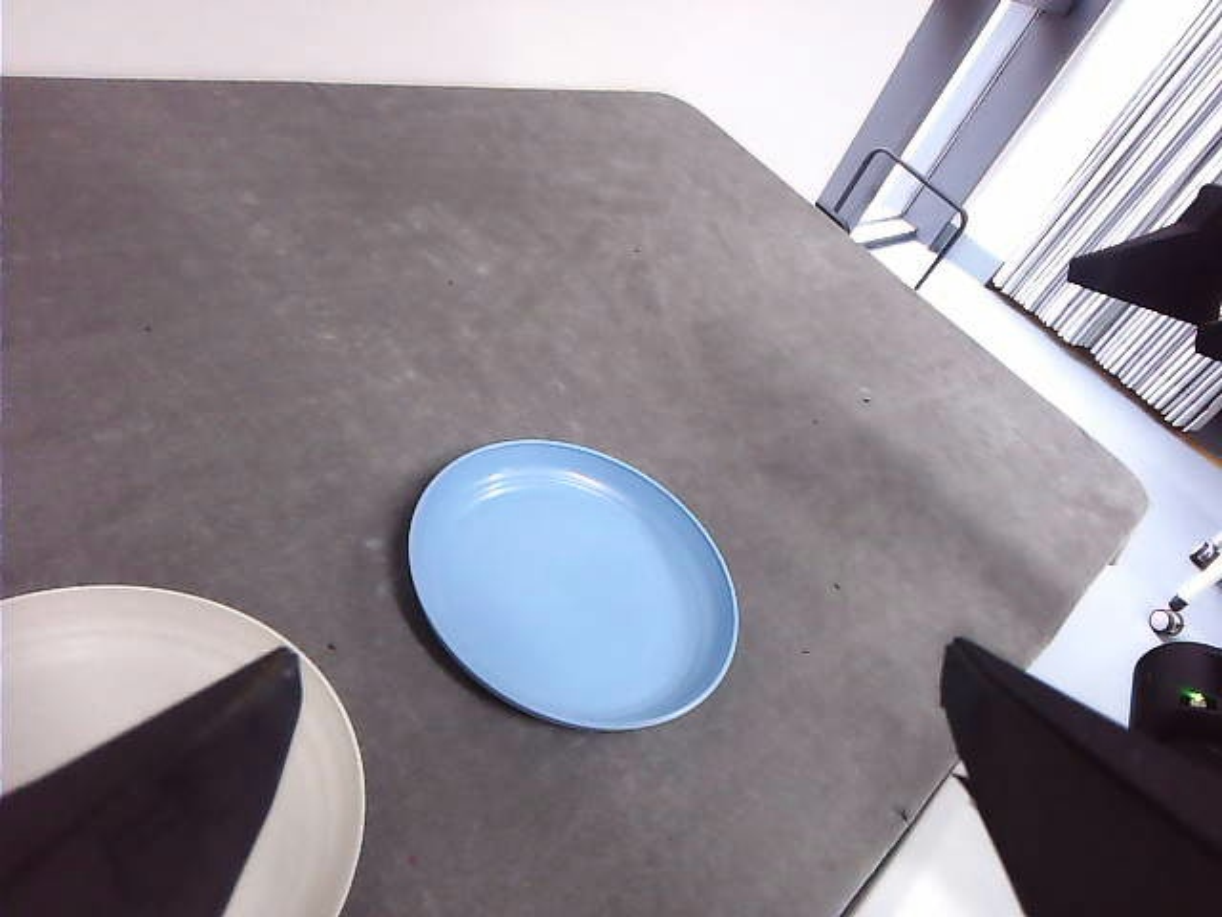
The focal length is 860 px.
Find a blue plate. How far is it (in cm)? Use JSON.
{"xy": [575, 587], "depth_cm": 50.6}
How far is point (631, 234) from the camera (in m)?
0.856
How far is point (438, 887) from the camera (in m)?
0.372
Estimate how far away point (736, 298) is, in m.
0.849
